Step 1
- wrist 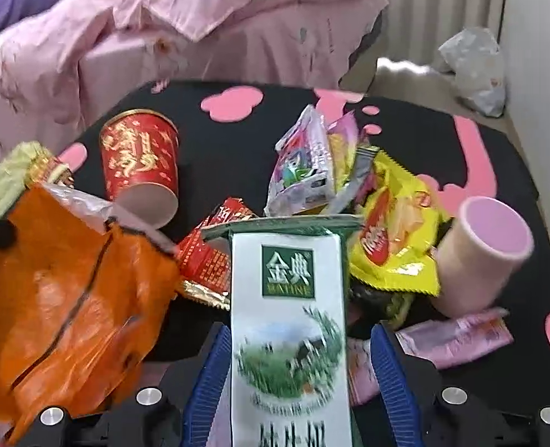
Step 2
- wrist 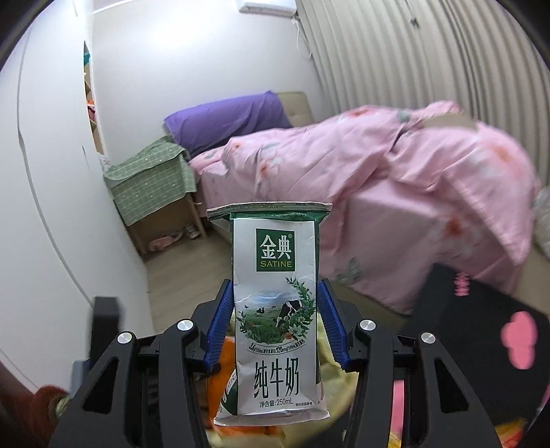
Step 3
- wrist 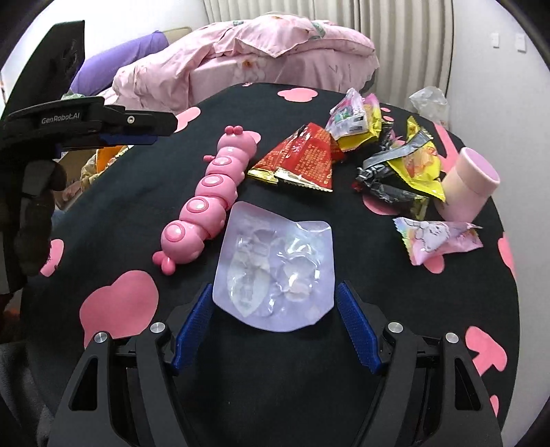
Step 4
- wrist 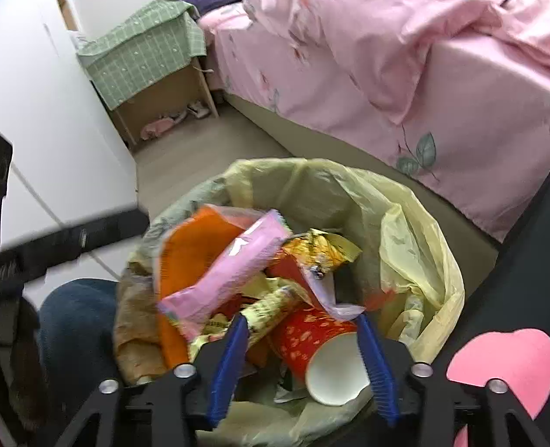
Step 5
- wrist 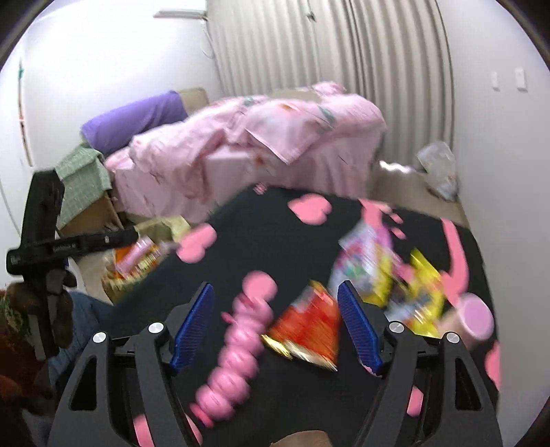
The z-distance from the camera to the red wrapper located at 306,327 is 192 mm.
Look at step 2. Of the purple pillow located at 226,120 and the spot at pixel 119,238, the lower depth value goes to the spot at pixel 119,238.
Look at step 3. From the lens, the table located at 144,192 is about 186 mm away.
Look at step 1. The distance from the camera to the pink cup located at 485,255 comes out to 157 mm.
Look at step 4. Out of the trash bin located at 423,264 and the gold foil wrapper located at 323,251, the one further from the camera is the gold foil wrapper.
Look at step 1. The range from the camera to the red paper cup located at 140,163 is 230 mm.
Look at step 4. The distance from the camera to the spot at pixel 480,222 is 328 mm.
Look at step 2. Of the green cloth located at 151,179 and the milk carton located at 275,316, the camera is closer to the milk carton.
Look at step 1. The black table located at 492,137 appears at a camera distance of 356 mm.
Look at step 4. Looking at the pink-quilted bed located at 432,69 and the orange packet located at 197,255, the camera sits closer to the orange packet.
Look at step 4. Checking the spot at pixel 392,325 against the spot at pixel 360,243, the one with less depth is the spot at pixel 392,325.
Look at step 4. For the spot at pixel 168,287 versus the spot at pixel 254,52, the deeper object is the spot at pixel 254,52.
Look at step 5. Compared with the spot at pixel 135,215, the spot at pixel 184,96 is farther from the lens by 559 mm.
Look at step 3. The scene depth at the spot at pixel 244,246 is 136 mm.
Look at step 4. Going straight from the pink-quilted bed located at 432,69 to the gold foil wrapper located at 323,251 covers 309 mm.
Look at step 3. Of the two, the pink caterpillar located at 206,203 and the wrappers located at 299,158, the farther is the wrappers.
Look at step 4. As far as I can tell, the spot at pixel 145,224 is 184 mm from the camera.
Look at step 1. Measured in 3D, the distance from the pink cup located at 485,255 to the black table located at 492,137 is 282 mm.
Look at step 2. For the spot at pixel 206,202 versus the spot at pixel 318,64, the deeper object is the spot at pixel 318,64.
